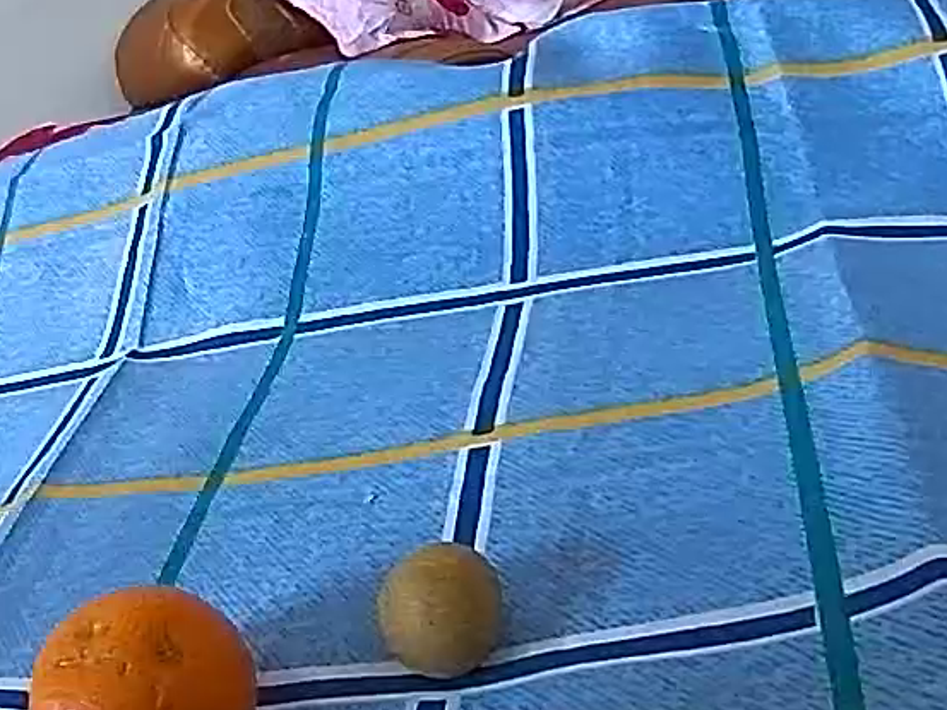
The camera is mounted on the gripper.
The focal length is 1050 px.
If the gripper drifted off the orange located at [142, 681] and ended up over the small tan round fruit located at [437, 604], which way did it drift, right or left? right
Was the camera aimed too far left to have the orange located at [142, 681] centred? no
